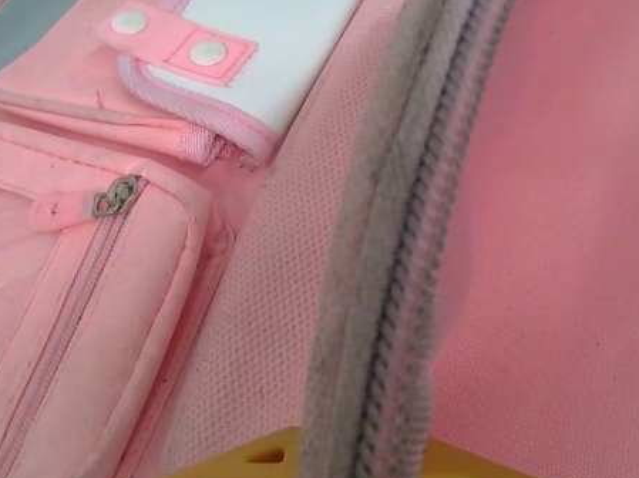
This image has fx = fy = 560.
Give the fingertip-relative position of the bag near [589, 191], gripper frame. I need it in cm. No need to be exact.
7 centimetres to the right / 2 centimetres up / 7 centimetres forward
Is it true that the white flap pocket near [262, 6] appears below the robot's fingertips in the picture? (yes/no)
no
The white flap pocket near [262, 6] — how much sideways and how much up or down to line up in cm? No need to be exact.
2 centimetres to the left / 6 centimetres up
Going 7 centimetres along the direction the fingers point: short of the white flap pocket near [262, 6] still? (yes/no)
yes
